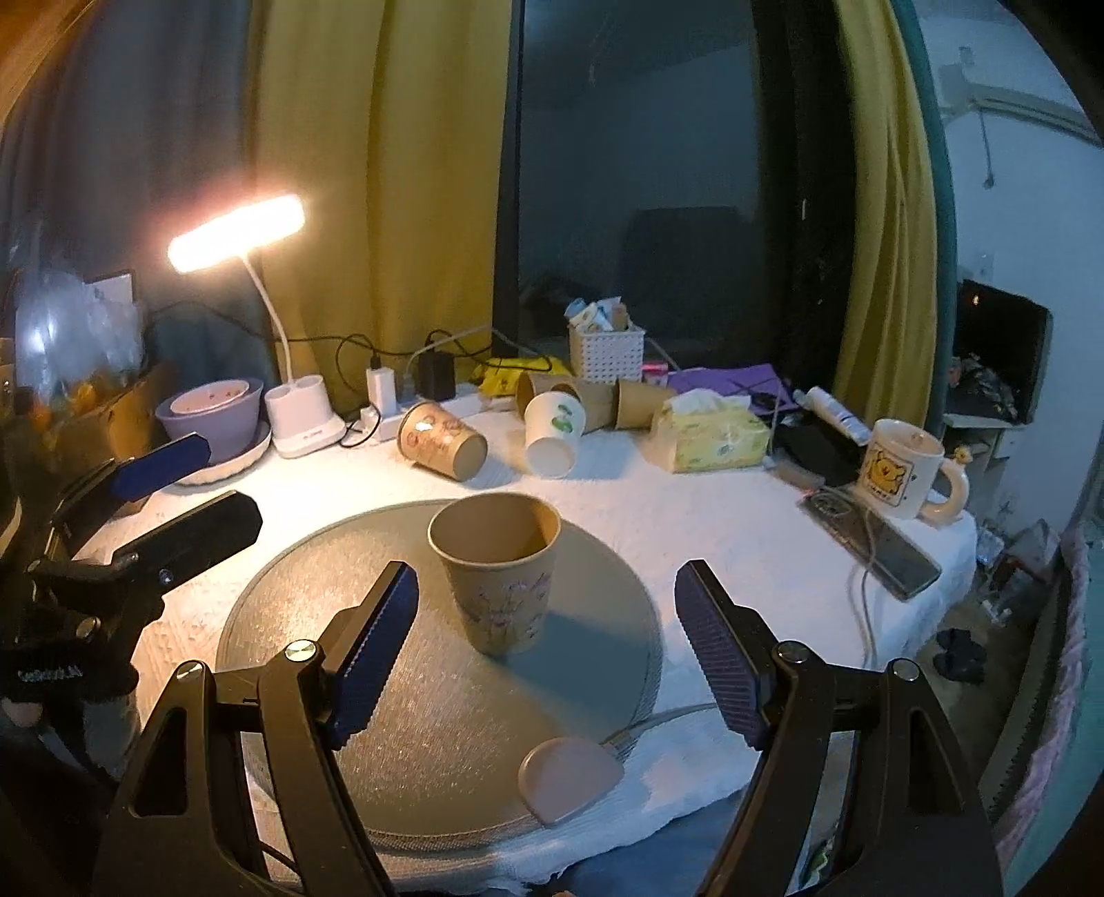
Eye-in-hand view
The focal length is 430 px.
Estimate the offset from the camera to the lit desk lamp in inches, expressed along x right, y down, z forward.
-12.3, -8.8, 11.9
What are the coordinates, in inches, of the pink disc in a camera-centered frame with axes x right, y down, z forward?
0.4, 6.3, 6.5
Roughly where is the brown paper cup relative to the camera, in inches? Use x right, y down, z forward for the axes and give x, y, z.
-0.9, 2.3, 7.9
